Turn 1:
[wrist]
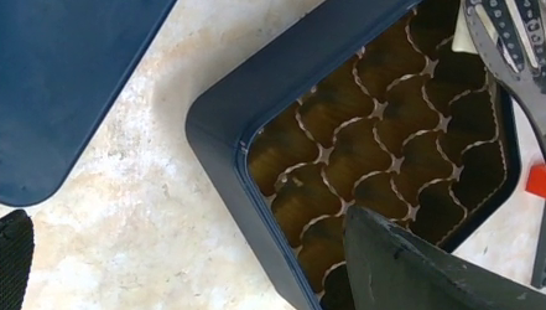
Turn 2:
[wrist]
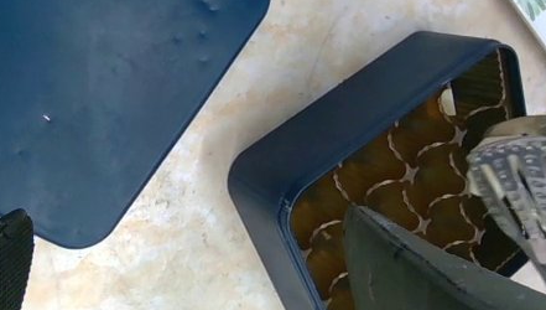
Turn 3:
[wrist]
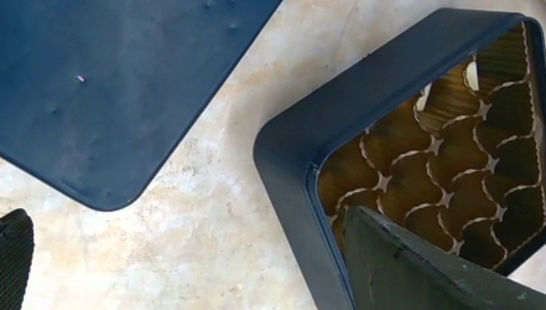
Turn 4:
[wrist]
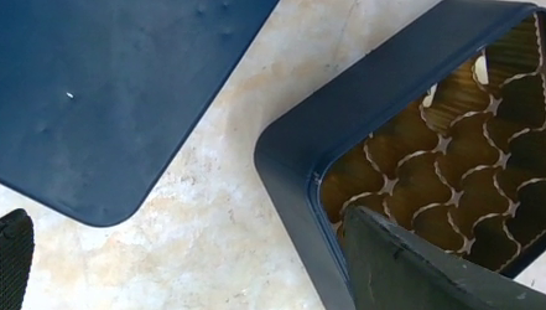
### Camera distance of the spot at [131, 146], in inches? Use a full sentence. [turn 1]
The camera is separated from the spot at [131, 146] by 11.3 inches.

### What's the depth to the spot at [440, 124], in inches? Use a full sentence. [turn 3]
The photo places the spot at [440, 124] at a depth of 14.1 inches.

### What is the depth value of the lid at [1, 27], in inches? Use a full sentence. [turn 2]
The depth of the lid at [1, 27] is 8.8 inches.

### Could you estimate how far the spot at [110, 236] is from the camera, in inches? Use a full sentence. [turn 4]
Seen from the camera, the spot at [110, 236] lies at a depth of 11.4 inches.

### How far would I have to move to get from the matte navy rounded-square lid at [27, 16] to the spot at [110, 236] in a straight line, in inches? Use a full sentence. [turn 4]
The segment joining the matte navy rounded-square lid at [27, 16] and the spot at [110, 236] has a length of 5.0 inches.

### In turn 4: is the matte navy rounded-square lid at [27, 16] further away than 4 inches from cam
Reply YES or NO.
YES.

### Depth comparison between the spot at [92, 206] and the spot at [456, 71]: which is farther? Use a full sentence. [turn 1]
Checking the spot at [92, 206] against the spot at [456, 71], the farther from the camera turns out to be the spot at [456, 71].

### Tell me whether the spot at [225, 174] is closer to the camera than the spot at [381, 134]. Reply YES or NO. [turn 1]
YES.

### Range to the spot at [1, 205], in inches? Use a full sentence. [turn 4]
From the lens, the spot at [1, 205] is about 9.9 inches away.

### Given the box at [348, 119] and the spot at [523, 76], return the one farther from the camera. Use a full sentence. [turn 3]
As for the box at [348, 119] and the spot at [523, 76], the farther away is the spot at [523, 76].

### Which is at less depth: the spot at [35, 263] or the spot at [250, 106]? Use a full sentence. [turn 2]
Out of the spot at [35, 263] and the spot at [250, 106], closest to the camera is the spot at [35, 263].

